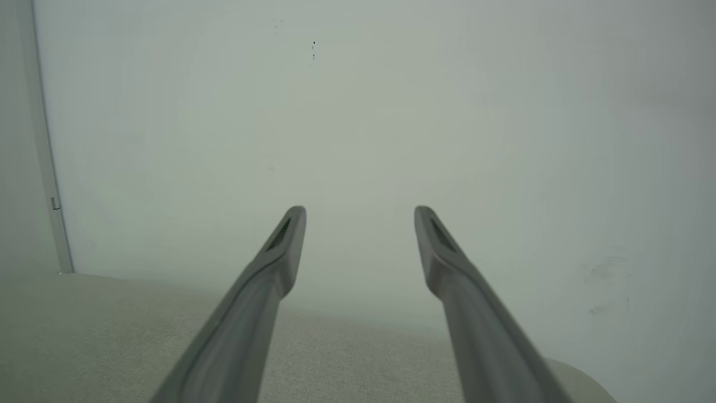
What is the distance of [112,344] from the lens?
0.385 meters

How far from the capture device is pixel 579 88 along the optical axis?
1.600 feet

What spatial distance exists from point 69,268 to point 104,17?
737 mm

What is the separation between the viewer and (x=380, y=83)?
54.9cm

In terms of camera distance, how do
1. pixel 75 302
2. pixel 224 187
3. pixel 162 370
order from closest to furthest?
pixel 162 370, pixel 75 302, pixel 224 187

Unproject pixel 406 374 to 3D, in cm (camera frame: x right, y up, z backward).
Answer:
(7.3, -25.4, -38.8)

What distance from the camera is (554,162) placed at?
0.520 meters

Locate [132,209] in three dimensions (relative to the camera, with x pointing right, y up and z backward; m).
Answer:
(-0.601, -0.033, -0.727)

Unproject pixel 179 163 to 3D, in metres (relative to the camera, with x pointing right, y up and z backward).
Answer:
(-0.435, 0.084, -0.672)

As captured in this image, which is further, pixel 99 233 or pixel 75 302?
pixel 99 233

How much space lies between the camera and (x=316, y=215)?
0.630 m

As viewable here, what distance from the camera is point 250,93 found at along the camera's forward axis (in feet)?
1.980

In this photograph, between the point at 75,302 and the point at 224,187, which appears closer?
the point at 75,302

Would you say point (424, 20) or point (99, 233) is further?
point (99, 233)

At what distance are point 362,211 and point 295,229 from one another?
1.692ft

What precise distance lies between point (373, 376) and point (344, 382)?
4.3 cm

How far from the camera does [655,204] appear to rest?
50.0 centimetres

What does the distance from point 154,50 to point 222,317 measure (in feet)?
2.630

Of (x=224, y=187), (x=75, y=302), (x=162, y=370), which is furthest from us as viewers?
(x=224, y=187)

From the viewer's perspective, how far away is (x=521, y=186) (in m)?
0.539

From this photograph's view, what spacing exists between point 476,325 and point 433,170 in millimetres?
521

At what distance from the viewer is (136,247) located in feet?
2.459

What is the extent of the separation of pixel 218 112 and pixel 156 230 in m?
0.371
